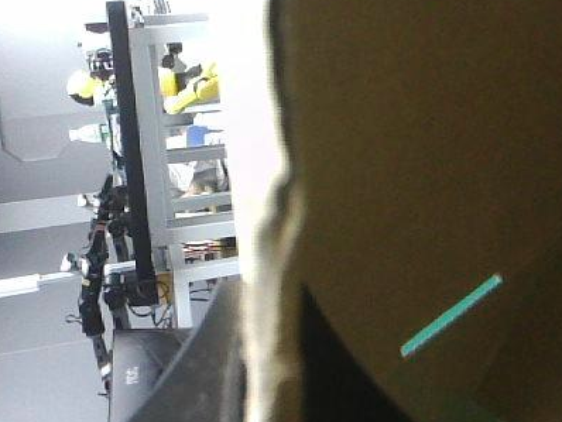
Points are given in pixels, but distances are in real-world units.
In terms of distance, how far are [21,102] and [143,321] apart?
3641 mm

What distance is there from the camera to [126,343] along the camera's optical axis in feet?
5.703

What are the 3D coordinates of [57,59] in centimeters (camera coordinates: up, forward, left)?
(115.7, 522.7, 171.4)

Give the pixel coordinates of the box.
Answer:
(432, 55)

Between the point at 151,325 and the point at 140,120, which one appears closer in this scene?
the point at 140,120

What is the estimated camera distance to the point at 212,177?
356.7cm

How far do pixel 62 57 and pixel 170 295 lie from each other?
3.716 metres

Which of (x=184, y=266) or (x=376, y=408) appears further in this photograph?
(x=184, y=266)

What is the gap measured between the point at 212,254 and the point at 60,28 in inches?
144.37

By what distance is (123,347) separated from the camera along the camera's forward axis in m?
1.719

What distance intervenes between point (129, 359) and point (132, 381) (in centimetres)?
9.5

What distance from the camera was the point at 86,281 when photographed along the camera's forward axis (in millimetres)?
2038

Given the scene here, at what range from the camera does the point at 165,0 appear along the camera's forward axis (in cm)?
339.5

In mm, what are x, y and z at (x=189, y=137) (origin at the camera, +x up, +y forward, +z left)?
(396, 3730, 492)

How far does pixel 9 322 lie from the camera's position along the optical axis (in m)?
4.187

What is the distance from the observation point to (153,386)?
1562 millimetres

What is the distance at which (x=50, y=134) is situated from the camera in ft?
17.615

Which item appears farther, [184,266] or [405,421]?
[184,266]
